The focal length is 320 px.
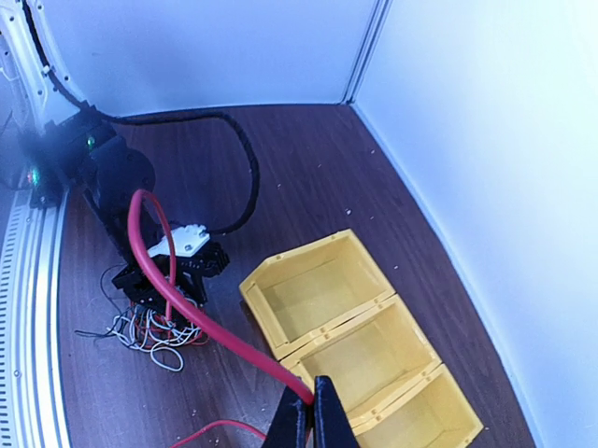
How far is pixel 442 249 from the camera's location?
1.978 ft

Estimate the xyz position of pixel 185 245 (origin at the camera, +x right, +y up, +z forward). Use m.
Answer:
(-0.120, -0.023, 0.306)

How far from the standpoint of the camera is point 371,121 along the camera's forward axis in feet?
2.684

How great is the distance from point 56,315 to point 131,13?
0.584 meters

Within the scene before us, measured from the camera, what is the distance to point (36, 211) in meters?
0.439

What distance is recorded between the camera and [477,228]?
1.815 feet

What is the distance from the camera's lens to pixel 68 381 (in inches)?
12.30

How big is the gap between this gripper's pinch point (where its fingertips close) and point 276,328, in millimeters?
318

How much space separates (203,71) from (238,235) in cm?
43.3

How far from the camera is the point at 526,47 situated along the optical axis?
377 millimetres

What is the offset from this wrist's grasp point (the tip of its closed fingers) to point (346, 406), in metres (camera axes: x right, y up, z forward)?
(0.057, -0.201, 0.294)

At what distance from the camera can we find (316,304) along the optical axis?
0.472 m

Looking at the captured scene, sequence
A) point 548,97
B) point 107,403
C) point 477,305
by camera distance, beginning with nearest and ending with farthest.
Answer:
point 107,403 → point 548,97 → point 477,305

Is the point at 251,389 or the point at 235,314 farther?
the point at 235,314

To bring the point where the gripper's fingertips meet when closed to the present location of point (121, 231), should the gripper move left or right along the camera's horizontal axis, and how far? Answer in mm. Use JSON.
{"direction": "left", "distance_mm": 200}

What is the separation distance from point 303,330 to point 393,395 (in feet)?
0.531

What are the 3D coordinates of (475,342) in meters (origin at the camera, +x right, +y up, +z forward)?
(0.311, -0.218, 0.489)

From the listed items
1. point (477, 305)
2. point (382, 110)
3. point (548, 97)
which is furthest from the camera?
point (382, 110)

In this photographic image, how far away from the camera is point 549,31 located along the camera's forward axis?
1.077 ft

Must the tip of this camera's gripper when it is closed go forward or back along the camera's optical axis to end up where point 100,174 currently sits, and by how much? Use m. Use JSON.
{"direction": "forward", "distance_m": 0.145}

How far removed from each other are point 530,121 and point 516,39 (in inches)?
5.75

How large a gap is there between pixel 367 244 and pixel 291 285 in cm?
17.0

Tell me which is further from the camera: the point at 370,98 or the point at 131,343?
the point at 370,98

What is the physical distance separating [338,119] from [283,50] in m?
0.227

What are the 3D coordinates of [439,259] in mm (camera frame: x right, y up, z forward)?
(267, -75, 583)

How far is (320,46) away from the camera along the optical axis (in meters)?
0.726

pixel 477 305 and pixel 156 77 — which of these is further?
pixel 156 77
